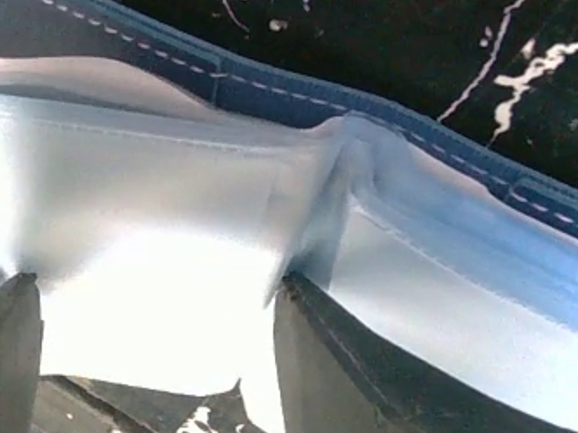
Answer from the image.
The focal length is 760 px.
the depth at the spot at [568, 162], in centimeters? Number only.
10.8
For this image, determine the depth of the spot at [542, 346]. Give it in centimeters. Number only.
11.6
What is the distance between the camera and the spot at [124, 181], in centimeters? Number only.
12.3
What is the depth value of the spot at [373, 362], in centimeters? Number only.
9.9
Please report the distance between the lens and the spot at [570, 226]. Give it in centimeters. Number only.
10.9
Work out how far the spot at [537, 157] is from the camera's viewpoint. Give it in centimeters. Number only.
10.9
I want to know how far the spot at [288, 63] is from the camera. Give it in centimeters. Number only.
11.3
